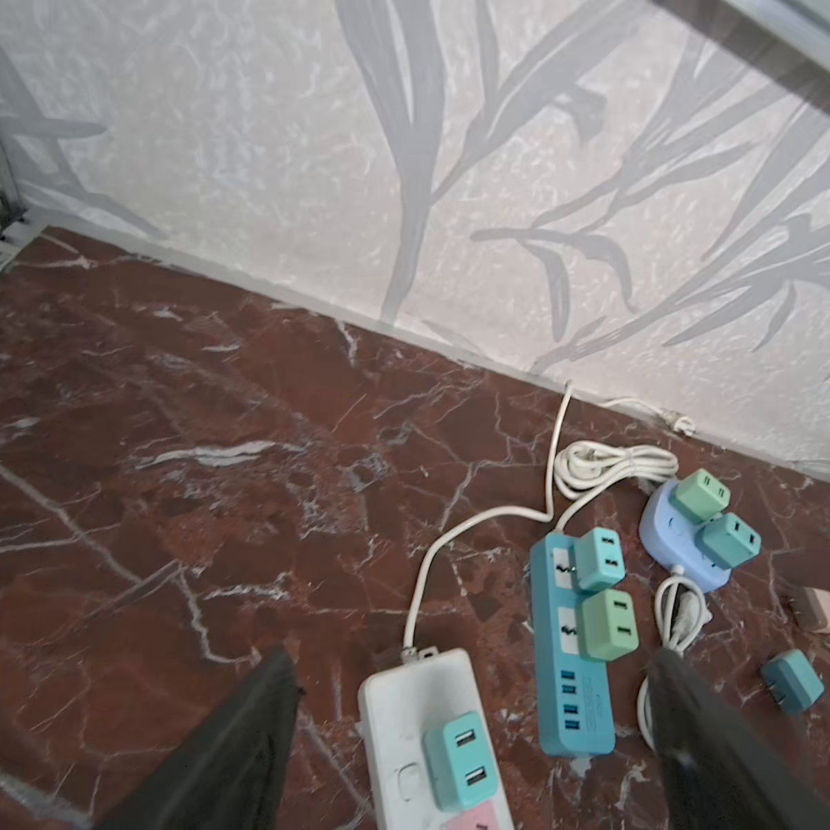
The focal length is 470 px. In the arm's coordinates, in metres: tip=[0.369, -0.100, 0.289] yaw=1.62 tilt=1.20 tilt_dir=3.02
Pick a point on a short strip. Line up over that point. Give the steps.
Short strip: pixel (573, 711)
Going straight down, the gripper lands at: (293, 790)
Error right in the image ≈ 0.192 m
Error up in the image ≈ 0.046 m
Image right, in the arm's axes = (cos(yaw), sin(yaw)) = (cos(1.62), sin(1.62)) = (-0.049, 0.999)
Image up, in the arm's axes = (-sin(yaw), cos(yaw)) = (-0.999, -0.049)
Move = error right × image right + error up × image up = 0.192 × (-0.049, 0.999) + 0.046 × (-0.999, -0.049) = (-0.055, 0.190) m
New position = tip + move = (0.369, -0.100) + (-0.055, 0.190) = (0.314, 0.090) m
Distance to move = √((-0.055)² + 0.190²) = 0.198 m
Lined up to begin with (within 0.02 m)? 0.198 ≥ 0.02, so no
